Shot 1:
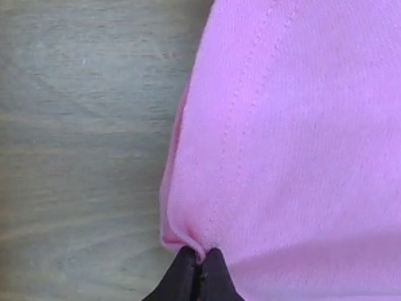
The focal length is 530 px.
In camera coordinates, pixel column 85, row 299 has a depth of 7 inches.
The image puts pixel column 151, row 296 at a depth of 4 inches.
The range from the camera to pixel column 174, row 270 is 5 inches.
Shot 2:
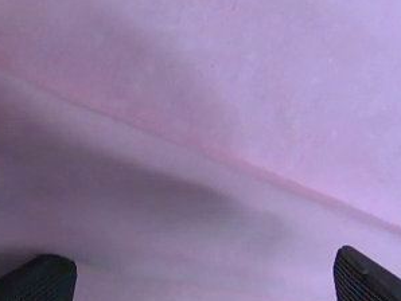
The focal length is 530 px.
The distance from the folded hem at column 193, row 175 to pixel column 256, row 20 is 2 inches.
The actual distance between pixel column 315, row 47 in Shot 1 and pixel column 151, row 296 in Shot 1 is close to 4 inches.
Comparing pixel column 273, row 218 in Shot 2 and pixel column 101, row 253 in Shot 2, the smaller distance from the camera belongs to pixel column 101, row 253 in Shot 2.
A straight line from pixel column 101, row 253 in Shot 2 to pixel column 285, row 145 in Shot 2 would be 3 inches long.
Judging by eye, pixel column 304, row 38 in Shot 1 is 6 inches from the camera.
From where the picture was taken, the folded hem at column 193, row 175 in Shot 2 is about 7 inches away.
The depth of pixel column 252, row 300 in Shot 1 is 7 inches.
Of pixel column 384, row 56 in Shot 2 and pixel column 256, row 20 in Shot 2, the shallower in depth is pixel column 256, row 20 in Shot 2.
